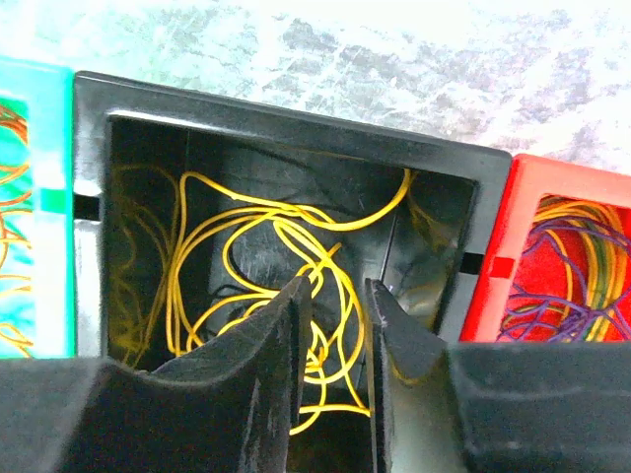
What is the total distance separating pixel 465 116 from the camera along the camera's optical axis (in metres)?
0.192

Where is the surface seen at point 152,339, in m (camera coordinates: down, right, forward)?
(0.042, -0.066, 0.180)

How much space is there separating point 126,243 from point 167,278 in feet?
0.182

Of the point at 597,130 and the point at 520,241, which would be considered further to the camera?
the point at 597,130

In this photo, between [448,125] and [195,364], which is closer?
[195,364]

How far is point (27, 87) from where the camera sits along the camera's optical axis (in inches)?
4.43

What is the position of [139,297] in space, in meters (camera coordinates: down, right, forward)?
(0.022, -0.063, 0.159)

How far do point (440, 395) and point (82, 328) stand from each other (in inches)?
4.82

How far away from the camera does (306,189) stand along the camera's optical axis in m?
0.198

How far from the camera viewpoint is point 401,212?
0.648ft

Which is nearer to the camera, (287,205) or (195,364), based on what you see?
(195,364)

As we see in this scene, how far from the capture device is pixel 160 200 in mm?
169

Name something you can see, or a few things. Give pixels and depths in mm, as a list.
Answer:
- black bin [293,123]: 115 mm
- adjoining green bin [51,128]: 116 mm
- adjoining red bin [618,187]: 121 mm

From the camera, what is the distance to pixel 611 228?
18.7cm

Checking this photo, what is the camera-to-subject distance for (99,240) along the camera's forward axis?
12.4cm

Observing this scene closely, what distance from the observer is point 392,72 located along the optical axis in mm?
186

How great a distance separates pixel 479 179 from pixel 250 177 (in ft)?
0.354

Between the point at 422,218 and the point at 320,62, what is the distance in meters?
0.081
